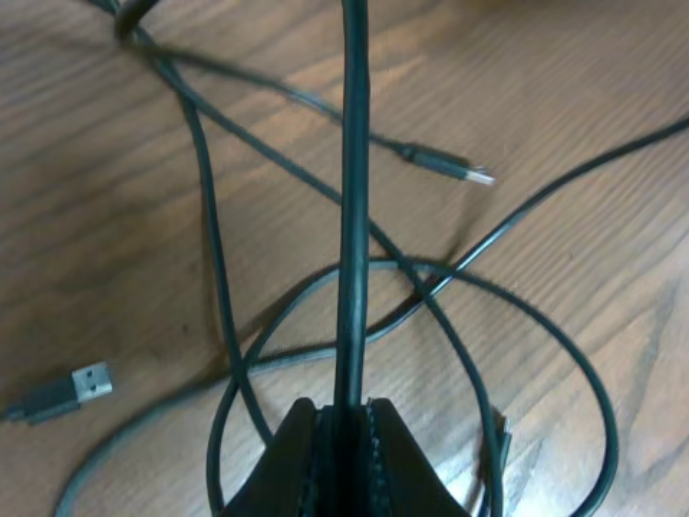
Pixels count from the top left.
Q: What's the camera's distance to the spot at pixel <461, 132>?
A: 24.3 centimetres
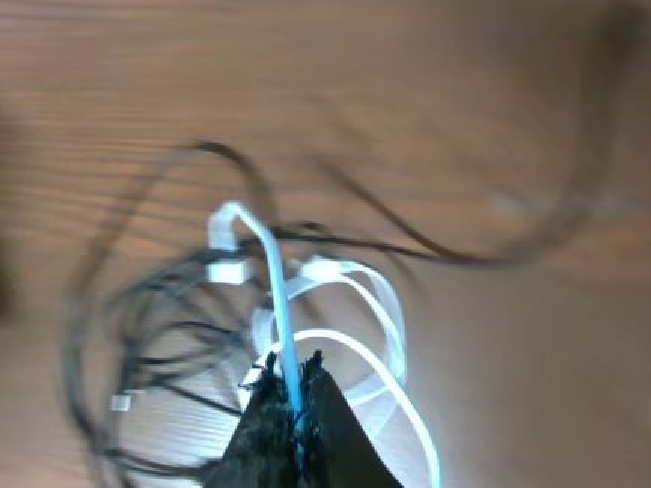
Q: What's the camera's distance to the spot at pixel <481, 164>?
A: 33.6 centimetres
